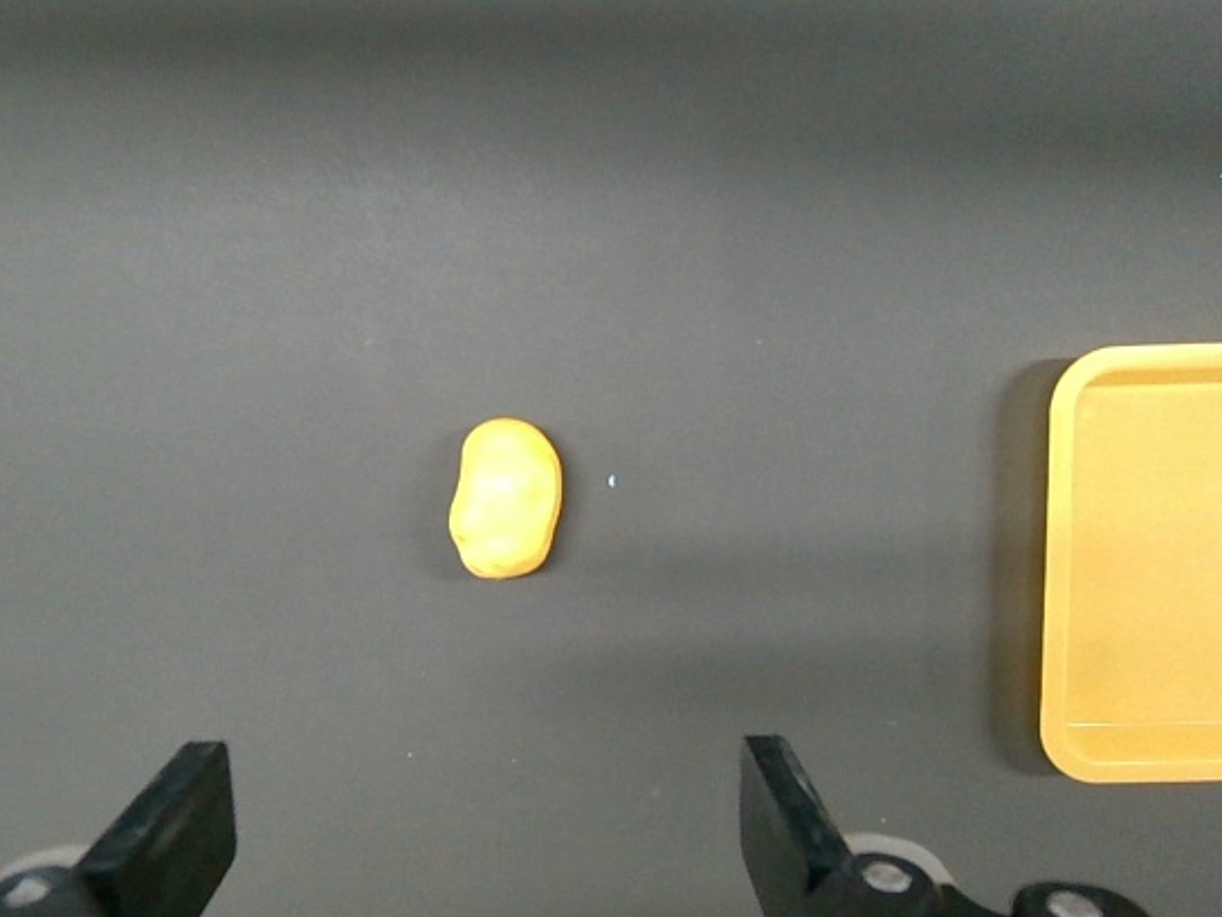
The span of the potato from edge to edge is 6.2 centimetres.
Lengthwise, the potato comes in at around 9.2 centimetres.
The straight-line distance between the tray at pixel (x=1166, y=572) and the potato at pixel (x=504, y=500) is 41.0 centimetres.
